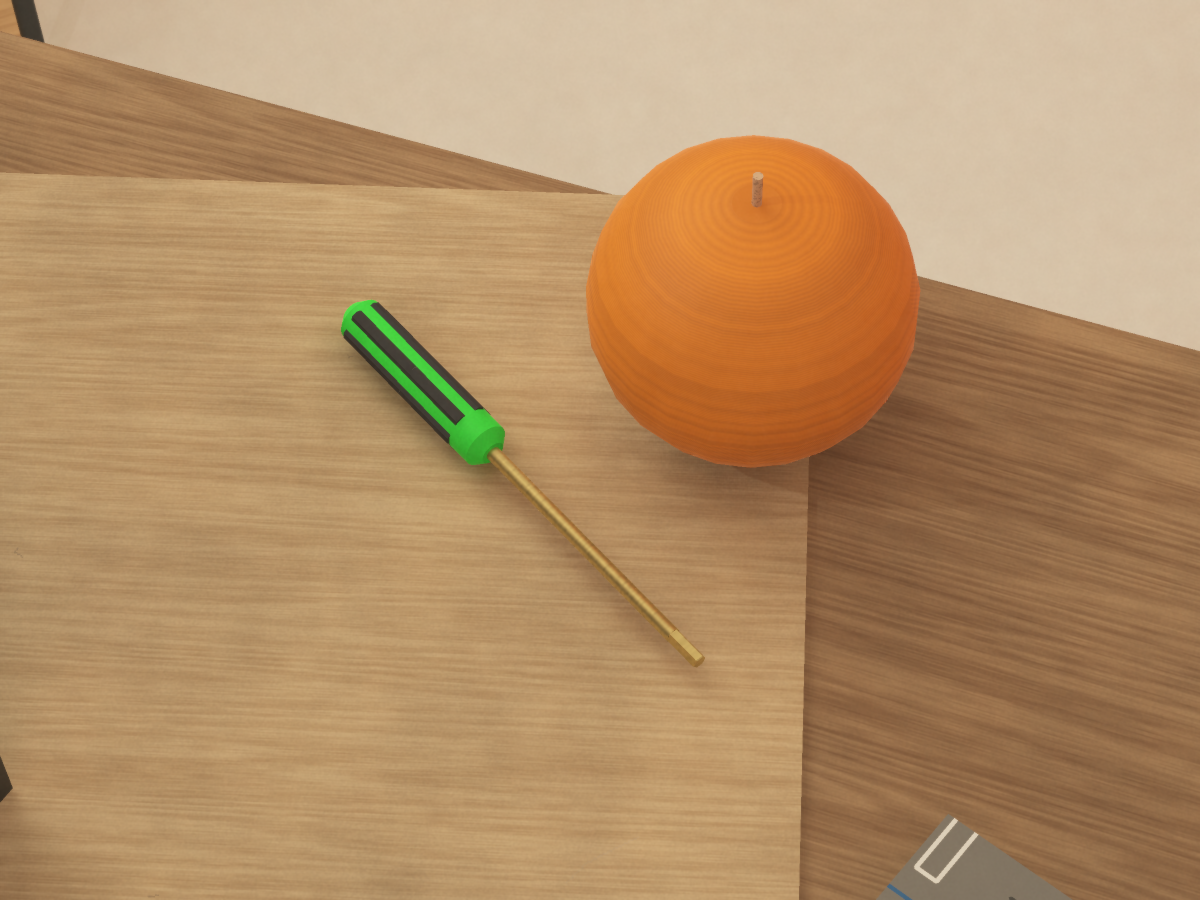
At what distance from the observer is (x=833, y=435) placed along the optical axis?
0.70m

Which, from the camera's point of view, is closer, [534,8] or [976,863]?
[976,863]

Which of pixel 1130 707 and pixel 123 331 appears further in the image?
pixel 123 331

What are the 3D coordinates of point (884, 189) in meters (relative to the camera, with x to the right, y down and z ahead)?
(0.187, -0.171, 1.864)

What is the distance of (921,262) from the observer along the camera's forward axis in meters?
1.83

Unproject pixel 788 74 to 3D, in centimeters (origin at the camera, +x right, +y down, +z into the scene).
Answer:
(12.8, -25.4, 192.3)

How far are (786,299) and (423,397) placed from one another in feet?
0.36

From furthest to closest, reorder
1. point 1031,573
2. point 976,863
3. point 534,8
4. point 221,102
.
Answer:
1. point 534,8
2. point 221,102
3. point 1031,573
4. point 976,863

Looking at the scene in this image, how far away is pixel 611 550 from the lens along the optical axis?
72.2 cm

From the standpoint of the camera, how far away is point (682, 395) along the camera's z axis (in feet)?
2.26

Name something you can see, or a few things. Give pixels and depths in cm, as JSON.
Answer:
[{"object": "screwdriver", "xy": [478, 438], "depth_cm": 72.7}]

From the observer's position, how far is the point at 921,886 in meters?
0.66

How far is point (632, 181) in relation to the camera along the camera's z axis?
187.2 centimetres

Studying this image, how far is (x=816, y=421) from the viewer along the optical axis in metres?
0.69

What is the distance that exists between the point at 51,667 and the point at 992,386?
25.4 centimetres

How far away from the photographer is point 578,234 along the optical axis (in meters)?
0.78

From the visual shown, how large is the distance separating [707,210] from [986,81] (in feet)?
4.16

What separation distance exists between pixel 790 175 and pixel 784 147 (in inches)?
0.52
